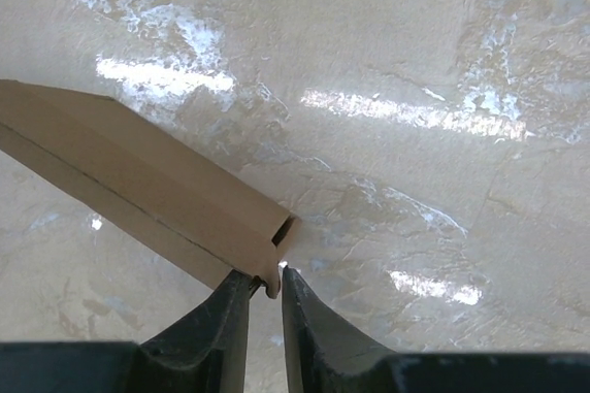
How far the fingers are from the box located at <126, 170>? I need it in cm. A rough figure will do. The straight-line distance between the gripper tips and the box located at <126, 170> is 6 cm.
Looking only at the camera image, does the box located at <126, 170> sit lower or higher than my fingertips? The box located at <126, 170> is higher in the camera image.
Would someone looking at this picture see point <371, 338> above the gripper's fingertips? No.
